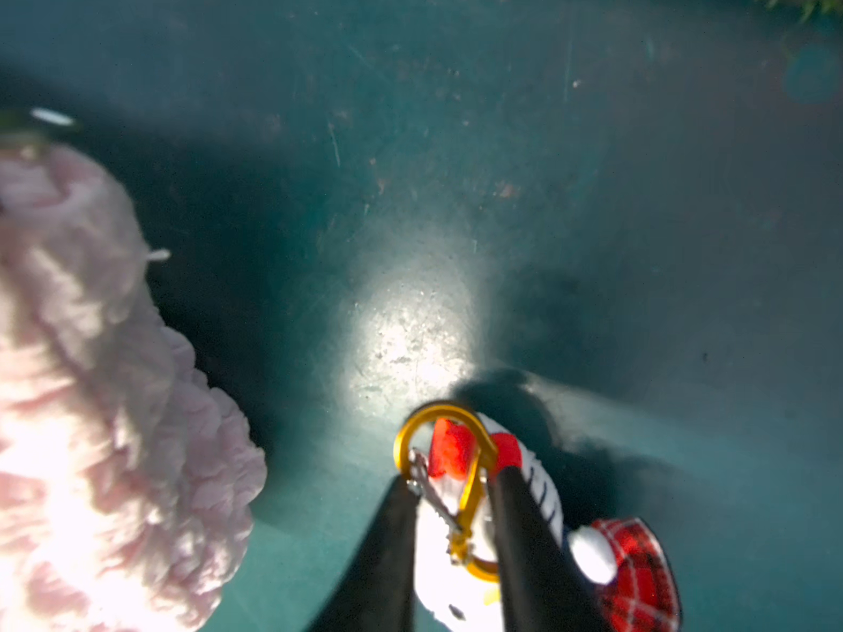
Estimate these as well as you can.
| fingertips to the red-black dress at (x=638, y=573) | 6.7cm |
